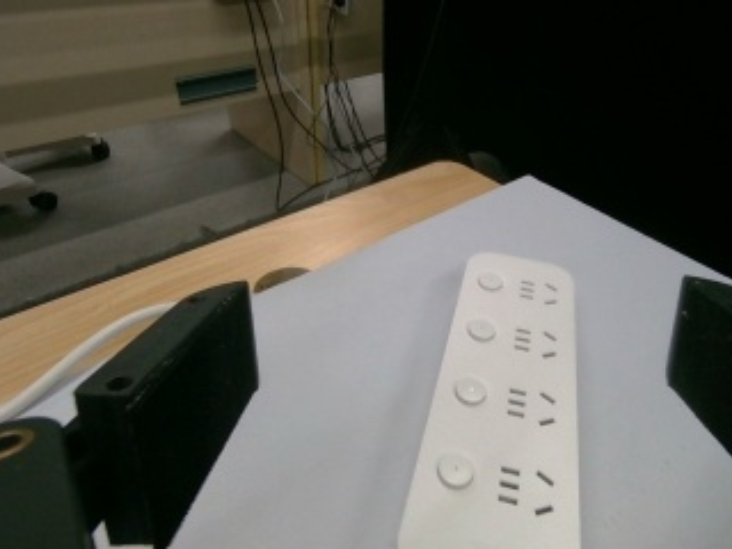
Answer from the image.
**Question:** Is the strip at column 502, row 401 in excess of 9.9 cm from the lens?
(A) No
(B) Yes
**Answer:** (B)

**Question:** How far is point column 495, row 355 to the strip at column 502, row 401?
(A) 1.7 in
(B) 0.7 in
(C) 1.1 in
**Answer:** (C)

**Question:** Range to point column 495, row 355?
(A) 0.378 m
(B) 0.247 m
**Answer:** (B)

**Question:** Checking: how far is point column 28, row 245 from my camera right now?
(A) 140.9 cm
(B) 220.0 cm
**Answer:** (A)

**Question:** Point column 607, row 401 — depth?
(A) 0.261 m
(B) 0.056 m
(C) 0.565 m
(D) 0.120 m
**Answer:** (A)

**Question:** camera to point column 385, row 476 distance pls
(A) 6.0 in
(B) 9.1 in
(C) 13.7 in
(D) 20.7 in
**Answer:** (B)

